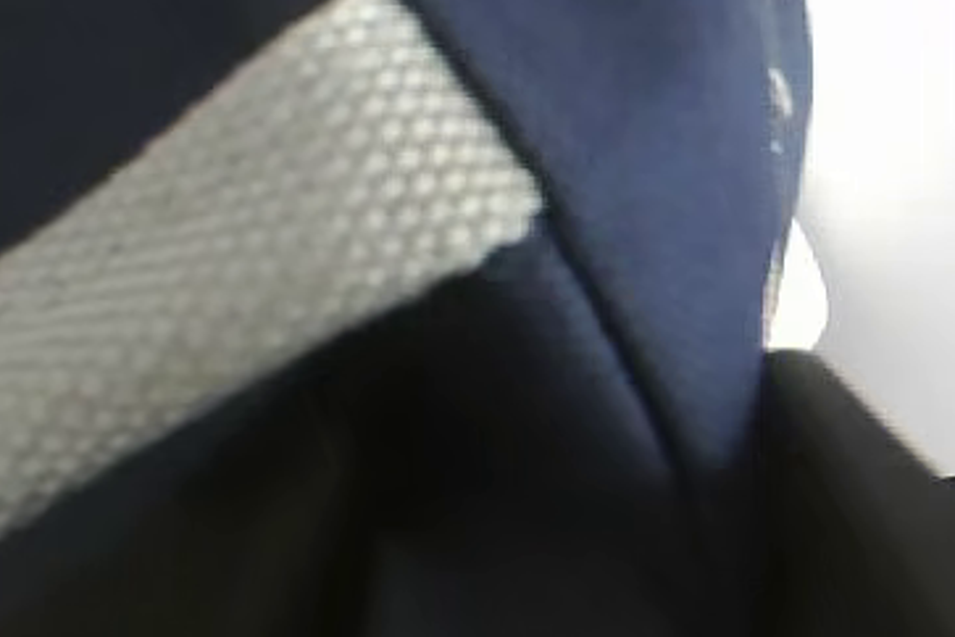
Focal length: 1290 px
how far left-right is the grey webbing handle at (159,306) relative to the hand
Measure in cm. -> 2.9 cm left
